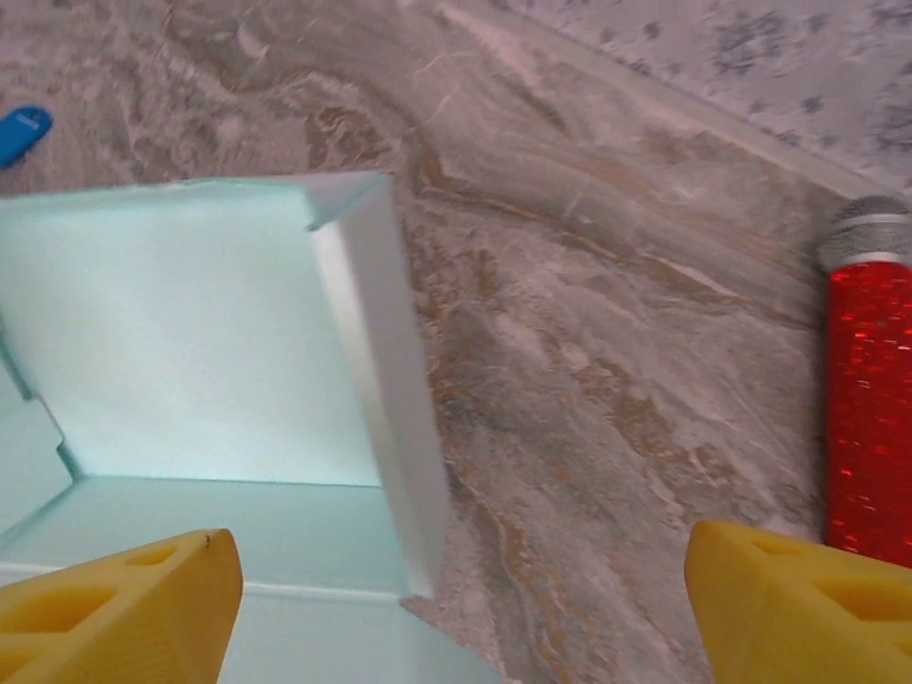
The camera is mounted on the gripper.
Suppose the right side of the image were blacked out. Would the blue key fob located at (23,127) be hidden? no
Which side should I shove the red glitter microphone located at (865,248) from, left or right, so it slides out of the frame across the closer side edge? left
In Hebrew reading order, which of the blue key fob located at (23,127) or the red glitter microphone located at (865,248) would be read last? the blue key fob
